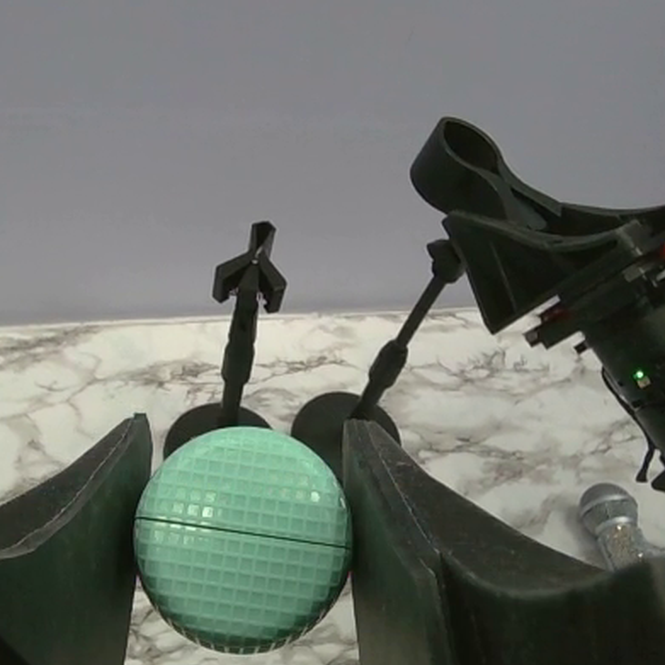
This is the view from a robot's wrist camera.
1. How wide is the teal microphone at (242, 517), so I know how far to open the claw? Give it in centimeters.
approx. 3.6 cm
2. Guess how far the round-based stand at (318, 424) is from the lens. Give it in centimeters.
approx. 65.8 cm
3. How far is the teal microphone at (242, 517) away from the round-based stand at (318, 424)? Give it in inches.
approx. 21.7 in
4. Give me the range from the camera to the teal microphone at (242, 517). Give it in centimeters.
approx. 10.9 cm
